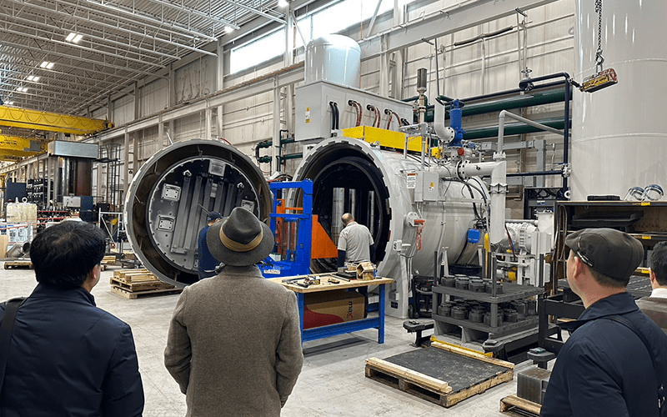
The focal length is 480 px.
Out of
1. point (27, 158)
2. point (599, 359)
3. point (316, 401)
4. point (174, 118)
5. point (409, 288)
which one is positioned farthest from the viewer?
point (27, 158)

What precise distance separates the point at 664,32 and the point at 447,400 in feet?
15.4

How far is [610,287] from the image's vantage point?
1.35 m

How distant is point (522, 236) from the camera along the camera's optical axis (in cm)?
641

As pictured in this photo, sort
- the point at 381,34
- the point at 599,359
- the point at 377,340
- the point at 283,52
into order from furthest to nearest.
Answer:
the point at 283,52, the point at 381,34, the point at 377,340, the point at 599,359

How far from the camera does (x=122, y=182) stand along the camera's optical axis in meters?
21.5

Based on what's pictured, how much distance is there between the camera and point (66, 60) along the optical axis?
17609 mm

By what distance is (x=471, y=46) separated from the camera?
31.8 ft

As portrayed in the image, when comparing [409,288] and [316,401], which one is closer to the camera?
[316,401]

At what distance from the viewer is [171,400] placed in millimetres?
3451

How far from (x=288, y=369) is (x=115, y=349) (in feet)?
2.07

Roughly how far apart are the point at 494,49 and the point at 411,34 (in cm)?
169

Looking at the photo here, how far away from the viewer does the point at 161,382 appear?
12.5 ft

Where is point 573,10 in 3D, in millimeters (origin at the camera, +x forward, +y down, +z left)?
(8219, -3405, -4122)

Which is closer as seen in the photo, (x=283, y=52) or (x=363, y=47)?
(x=363, y=47)

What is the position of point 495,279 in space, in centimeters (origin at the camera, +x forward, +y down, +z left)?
(444, 66, -151)

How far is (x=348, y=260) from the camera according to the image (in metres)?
6.18

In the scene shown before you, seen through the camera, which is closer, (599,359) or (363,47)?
(599,359)

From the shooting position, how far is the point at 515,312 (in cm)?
468

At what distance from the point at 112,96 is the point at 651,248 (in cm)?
2335

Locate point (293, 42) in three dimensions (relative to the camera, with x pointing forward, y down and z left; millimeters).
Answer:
(12961, -4488, 1074)

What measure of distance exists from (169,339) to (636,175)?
209 inches

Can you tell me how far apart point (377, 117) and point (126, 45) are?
9.45 m
